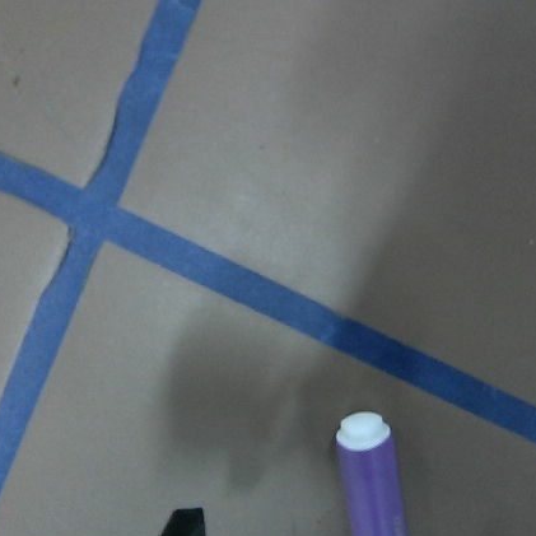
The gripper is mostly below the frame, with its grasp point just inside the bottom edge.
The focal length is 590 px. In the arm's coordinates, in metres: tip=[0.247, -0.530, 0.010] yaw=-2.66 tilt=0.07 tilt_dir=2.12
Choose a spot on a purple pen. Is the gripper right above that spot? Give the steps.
Purple pen: pixel (366, 451)
Going straight down, the gripper lands at: (379, 517)
Offset right in the picture ≈ -0.003 m
Offset up in the picture ≈ 0.020 m
Picture right, in the arm's axes = (cos(yaw), sin(yaw)) = (cos(-2.66), sin(-2.66)) = (-0.886, -0.463)
Picture up, in the arm's axes = (-sin(yaw), cos(yaw)) = (0.463, -0.886)
Move = offset right × picture right + offset up × picture up = -0.003 × (-0.886, -0.463) + 0.020 × (0.463, -0.886) = (0.012, -0.016) m
Goal = tip + move = (0.247, -0.530) + (0.012, -0.016) = (0.259, -0.546) m
Length of the move = √(0.012² + (-0.016)²) = 0.02000 m
Lined up (within 0.02 m)? 0.02000 ≥ 0.02, so no
